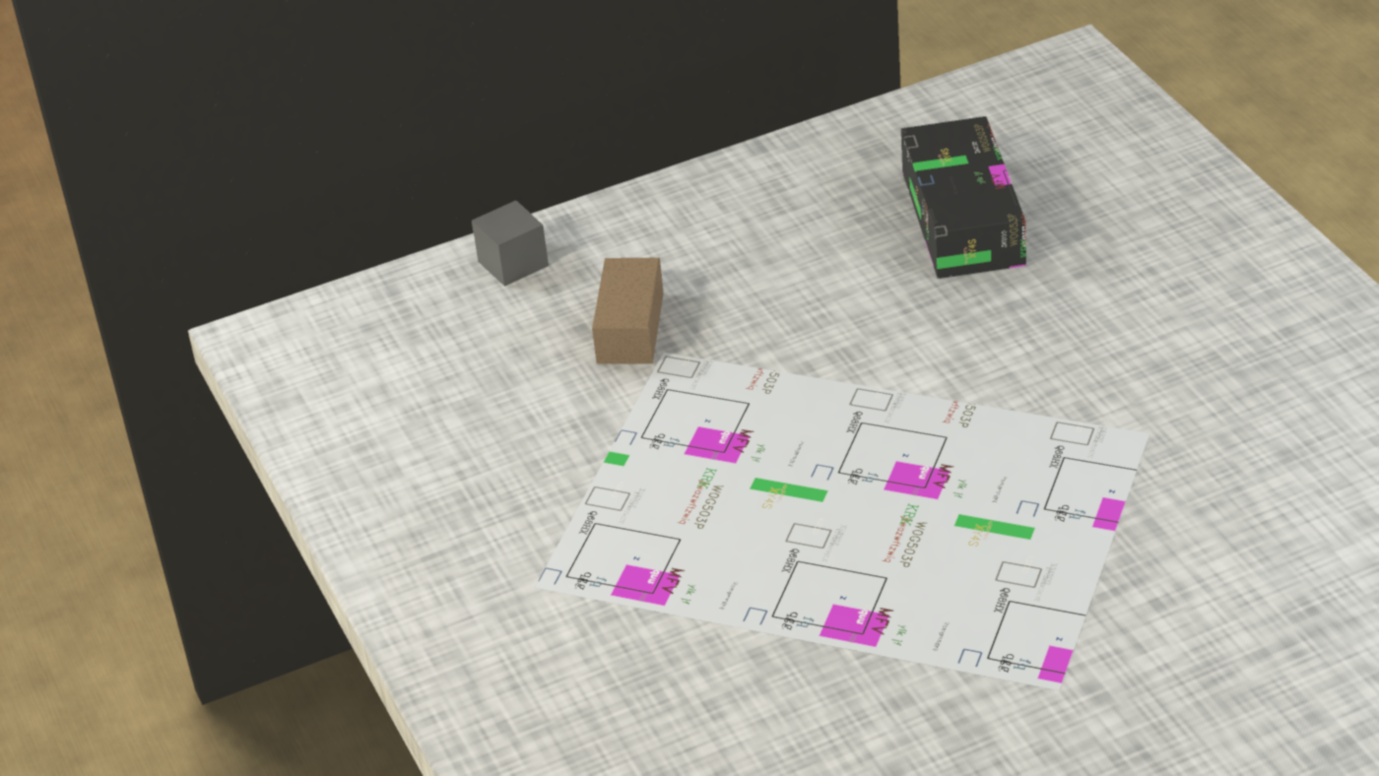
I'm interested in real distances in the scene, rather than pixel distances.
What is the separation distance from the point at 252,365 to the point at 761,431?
32.2 cm

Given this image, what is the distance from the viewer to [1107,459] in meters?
1.679

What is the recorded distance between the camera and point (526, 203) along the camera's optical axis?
229.6 centimetres

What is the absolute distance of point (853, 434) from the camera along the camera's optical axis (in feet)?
5.616

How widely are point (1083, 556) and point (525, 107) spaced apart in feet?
2.536

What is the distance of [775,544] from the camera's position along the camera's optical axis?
5.402ft

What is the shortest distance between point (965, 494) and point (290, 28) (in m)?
0.704

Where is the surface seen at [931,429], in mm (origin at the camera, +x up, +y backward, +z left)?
(-24, -1710, -140)

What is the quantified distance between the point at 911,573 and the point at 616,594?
163 mm

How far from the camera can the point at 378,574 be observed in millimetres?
1653

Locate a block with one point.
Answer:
(510, 243)

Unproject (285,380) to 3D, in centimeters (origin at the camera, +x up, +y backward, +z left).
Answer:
(0.4, -179.0, 24.5)

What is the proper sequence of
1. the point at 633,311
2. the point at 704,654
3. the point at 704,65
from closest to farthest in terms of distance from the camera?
the point at 704,654 → the point at 633,311 → the point at 704,65

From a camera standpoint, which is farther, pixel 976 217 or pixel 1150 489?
pixel 976 217

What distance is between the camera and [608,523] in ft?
5.479

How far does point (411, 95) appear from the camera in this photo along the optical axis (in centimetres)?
219.1

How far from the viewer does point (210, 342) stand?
182.4cm

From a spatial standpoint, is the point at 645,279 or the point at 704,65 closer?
the point at 645,279
